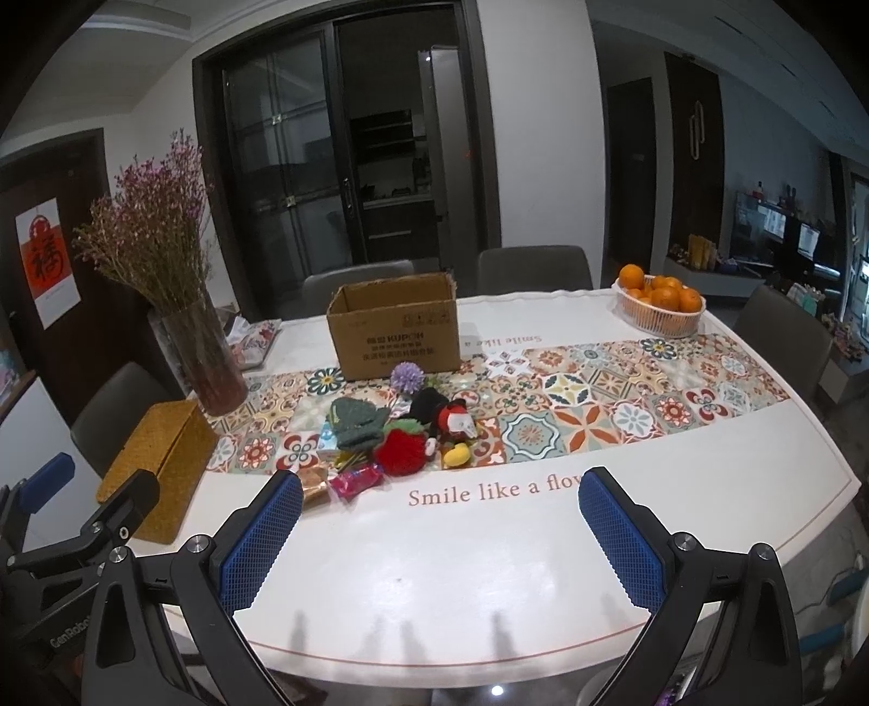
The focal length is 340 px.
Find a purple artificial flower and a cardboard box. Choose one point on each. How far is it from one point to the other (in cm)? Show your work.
Purple artificial flower: pixel (408, 378), depth ≈ 56.3 cm
Cardboard box: pixel (381, 322), depth ≈ 57.5 cm
Difference in the image plane ≈ 11.0 cm
Depth difference = 57.5 − 56.3 = 1.2 cm
Distance = √(difference in the image plane² + depth difference²) = √(11.0² + 1.2²) = 11.1 cm
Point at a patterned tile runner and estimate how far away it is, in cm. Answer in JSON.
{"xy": [535, 403], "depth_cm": 55.1}
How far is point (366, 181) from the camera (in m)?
3.326
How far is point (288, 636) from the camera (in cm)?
26.4
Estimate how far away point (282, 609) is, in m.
0.293
